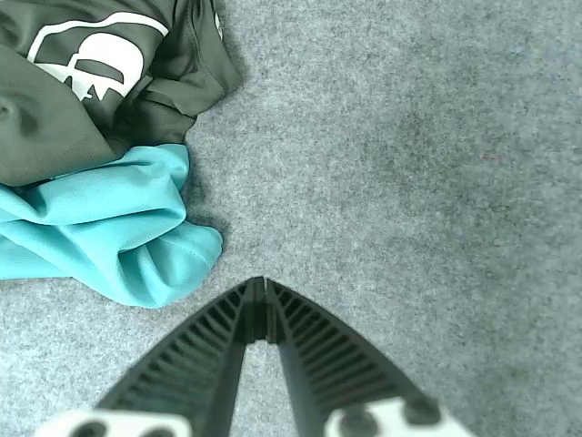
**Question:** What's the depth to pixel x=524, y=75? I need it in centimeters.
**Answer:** 26.1 centimeters, roughly.

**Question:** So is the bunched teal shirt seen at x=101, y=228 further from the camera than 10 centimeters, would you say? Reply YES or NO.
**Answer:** YES

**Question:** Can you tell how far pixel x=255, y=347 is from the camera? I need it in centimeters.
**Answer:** It's 27.6 centimeters away.

